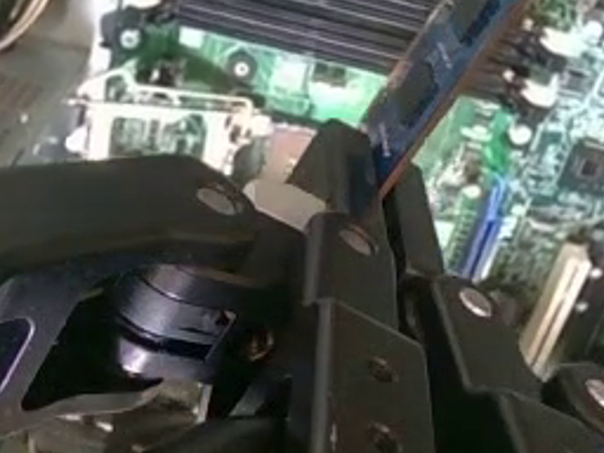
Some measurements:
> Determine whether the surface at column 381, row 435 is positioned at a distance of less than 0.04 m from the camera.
no
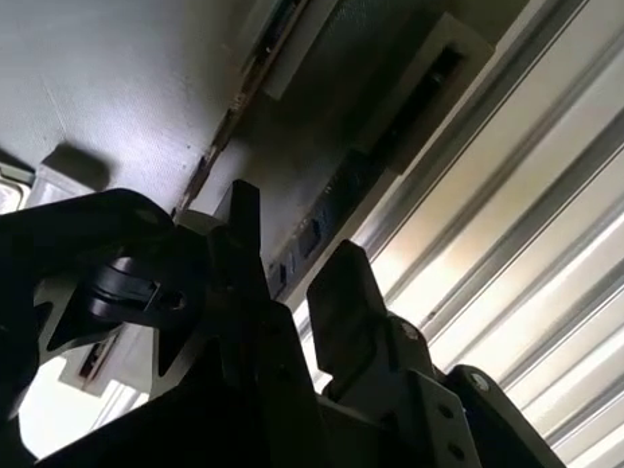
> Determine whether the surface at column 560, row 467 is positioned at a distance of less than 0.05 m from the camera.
no
